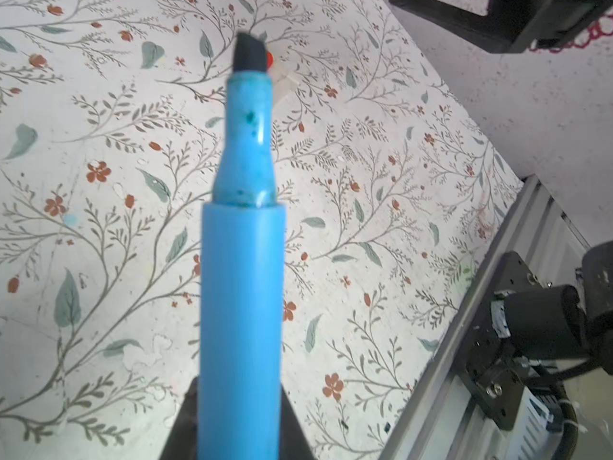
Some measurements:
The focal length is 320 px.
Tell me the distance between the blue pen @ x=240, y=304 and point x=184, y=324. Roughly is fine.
Around 7 inches.
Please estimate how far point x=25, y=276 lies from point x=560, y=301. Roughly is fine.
It comes to 17 inches.
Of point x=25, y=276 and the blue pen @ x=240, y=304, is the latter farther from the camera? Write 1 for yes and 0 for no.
0
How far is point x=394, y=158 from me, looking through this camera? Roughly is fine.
16 inches.
